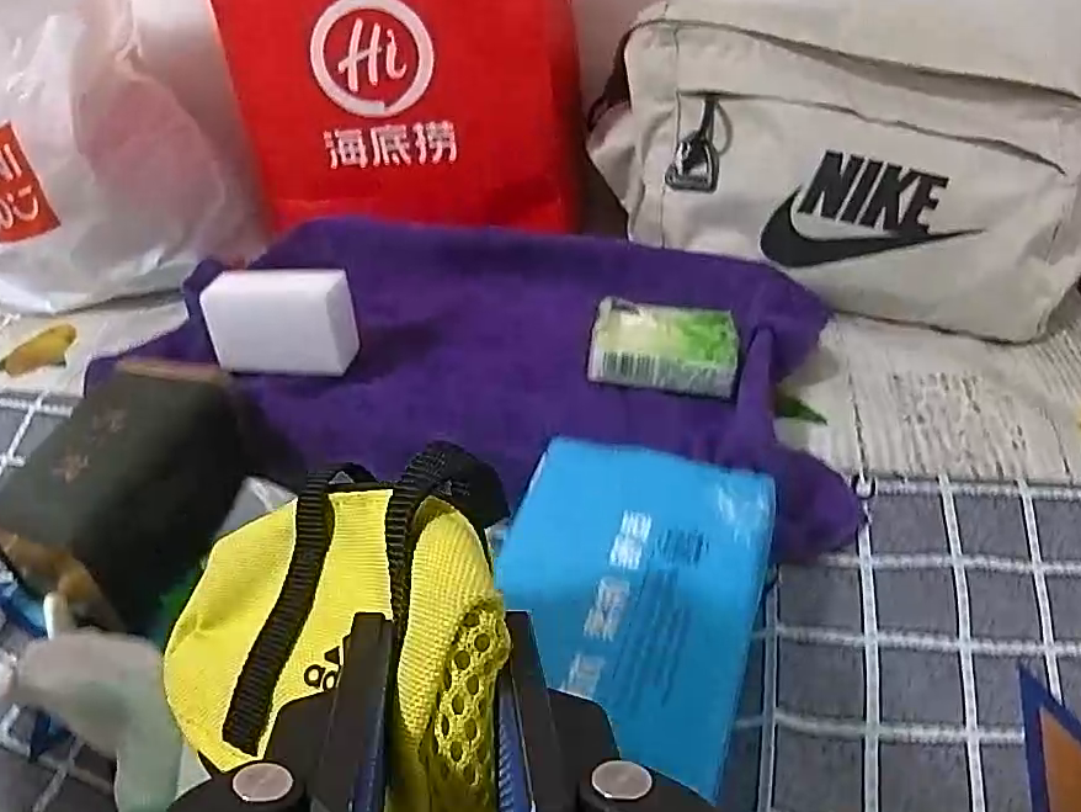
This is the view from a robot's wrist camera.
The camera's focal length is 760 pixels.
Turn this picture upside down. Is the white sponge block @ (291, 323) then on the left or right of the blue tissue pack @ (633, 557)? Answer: right
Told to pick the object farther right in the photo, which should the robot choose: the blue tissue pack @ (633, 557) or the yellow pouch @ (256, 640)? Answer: the blue tissue pack
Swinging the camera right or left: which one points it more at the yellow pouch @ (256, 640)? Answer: left
